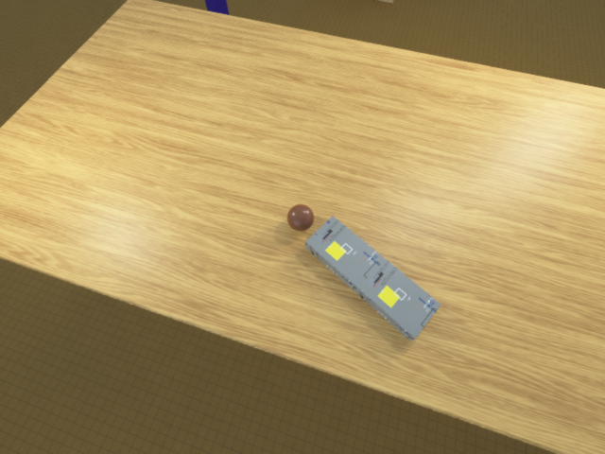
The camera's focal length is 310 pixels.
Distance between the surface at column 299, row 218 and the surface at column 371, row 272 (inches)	5.2 inches
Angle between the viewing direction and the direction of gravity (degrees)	27°
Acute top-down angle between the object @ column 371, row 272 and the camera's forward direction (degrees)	46°
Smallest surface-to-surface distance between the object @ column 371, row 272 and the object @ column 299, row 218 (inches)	0.5 inches
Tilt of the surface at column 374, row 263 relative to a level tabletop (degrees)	0°
